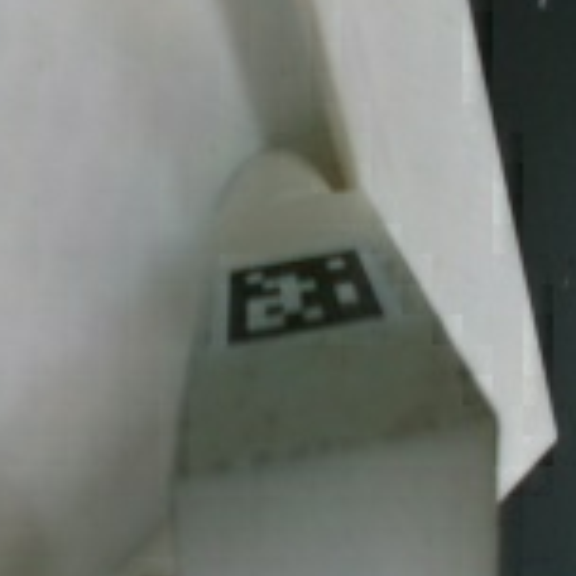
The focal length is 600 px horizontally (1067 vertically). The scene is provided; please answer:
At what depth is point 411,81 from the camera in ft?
0.381

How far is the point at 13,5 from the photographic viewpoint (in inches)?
5.01

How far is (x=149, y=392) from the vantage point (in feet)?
0.481

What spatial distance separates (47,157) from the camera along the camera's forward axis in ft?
0.438

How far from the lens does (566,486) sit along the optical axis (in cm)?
17.4

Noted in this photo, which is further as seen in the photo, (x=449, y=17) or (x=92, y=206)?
(x=92, y=206)

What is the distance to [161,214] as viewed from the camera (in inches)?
5.50

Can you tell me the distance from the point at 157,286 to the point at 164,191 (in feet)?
0.043

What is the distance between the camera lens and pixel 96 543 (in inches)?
5.93

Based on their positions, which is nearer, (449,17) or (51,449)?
(449,17)

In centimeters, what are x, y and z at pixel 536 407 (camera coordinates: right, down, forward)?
(5.5, 1.5, 13.4)

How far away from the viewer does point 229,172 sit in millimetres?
141

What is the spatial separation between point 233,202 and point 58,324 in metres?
0.044

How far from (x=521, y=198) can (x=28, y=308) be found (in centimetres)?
12.2

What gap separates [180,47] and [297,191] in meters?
0.032

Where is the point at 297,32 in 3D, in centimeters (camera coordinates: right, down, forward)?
(0.2, -3.3, 13.8)

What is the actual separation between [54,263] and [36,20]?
0.099 feet

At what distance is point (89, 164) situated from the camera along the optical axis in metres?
0.135

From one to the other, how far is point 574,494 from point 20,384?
151mm

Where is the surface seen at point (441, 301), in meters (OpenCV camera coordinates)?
(0.032, 0.002, 0.126)
